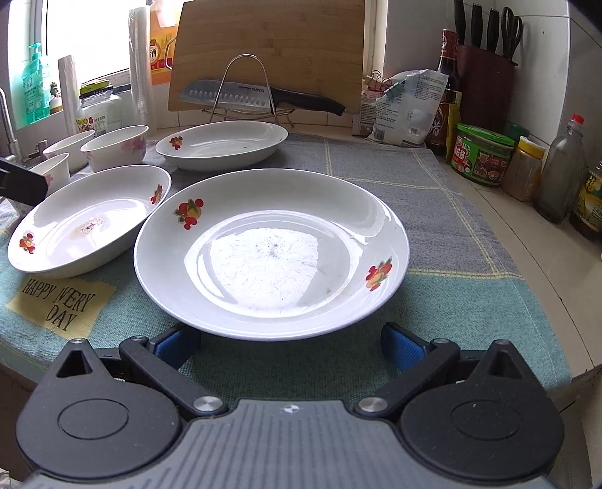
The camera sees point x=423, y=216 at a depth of twenty-five centimetres.
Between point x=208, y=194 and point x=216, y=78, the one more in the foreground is point x=208, y=194.
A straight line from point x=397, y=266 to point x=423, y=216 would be thirteen centimetres long.
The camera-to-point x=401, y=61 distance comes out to forty-two centimetres.
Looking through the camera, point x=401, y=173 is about thirty-four centimetres away.
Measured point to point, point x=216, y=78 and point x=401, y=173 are thirty-five centimetres apart.
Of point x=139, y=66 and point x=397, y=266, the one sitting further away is point x=139, y=66.
